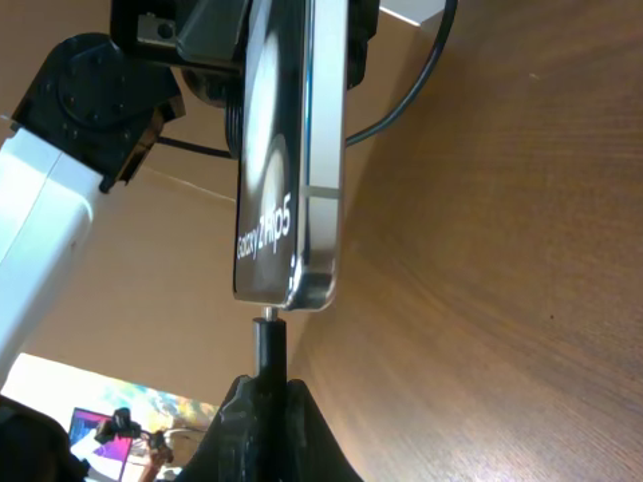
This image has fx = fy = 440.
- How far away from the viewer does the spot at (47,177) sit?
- The camera is 21.6 cm from the spot at (47,177).
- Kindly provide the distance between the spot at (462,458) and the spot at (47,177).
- roughly 38.7 cm
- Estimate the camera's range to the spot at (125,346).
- 78.6 cm, roughly.
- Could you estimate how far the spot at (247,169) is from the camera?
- It's roughly 11.5 cm from the lens.
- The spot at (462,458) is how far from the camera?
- Looks like 38.8 cm.
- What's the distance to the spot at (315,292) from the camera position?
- About 6.5 cm.
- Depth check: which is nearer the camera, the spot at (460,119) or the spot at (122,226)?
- Closer: the spot at (460,119)
